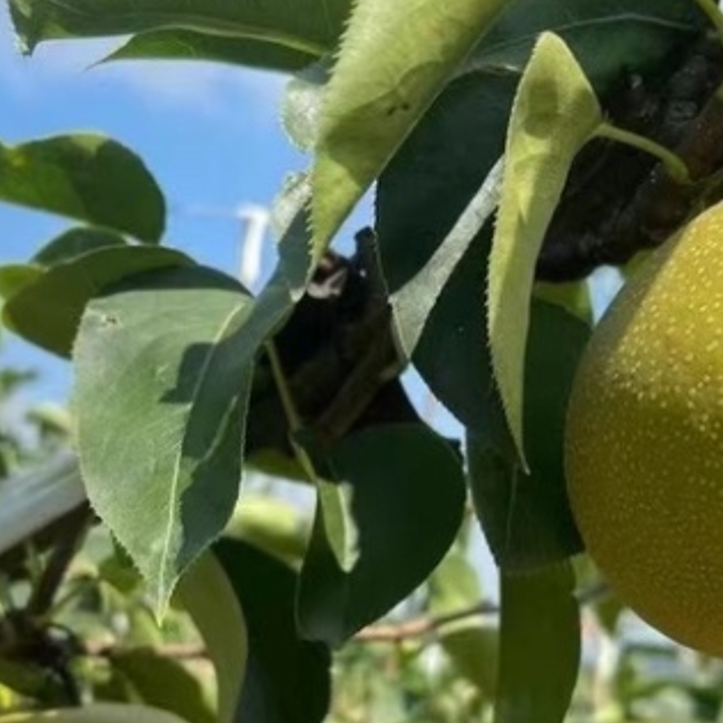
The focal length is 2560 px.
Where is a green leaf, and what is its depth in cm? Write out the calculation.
Pixel: (533, 203)
Edges: (519, 455), (561, 42)
Apparent size = sqrt((561 - 519)**2 + (455 - 42)**2) = 415 px
Real size ~ 7.0 cm
Distance = focal length * real size / apparent size = 2560 * 7.0 / 415 = 43.2 cm
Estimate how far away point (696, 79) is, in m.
0.509
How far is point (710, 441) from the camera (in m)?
0.455
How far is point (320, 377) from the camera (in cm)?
59.9
